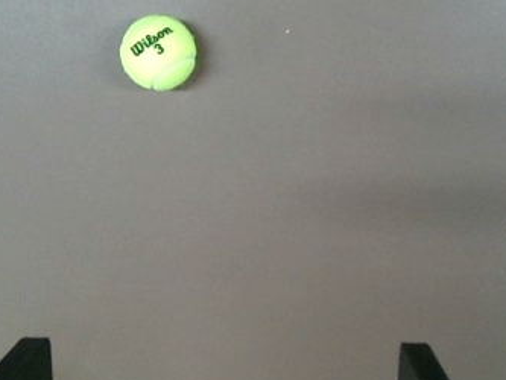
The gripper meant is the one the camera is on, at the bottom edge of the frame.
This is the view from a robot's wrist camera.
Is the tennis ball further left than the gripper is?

yes

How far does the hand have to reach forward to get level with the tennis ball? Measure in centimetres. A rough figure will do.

37 centimetres

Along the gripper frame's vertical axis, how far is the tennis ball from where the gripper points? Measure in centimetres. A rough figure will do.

up: 12 centimetres

